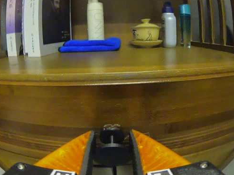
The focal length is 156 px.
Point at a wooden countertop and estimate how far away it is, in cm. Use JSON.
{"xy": [173, 66], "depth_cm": 16.8}
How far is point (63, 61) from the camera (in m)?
0.228
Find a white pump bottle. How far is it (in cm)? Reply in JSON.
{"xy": [95, 16], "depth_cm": 37.1}
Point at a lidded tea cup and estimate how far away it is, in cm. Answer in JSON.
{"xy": [146, 32], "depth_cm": 36.4}
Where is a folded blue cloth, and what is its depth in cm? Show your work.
Location: (90, 44)
Opposite edges: (60, 47), (121, 43)
Apparent span = sqrt((121 - 60)**2 + (47 - 43)**2) = 61 px
Real span ~ 14.1 cm
Distance from the camera = focal length * real span / apparent span = 156 * 14.1 / 61 = 36.1 cm
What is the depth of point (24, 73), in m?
0.158
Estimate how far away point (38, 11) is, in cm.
26.8
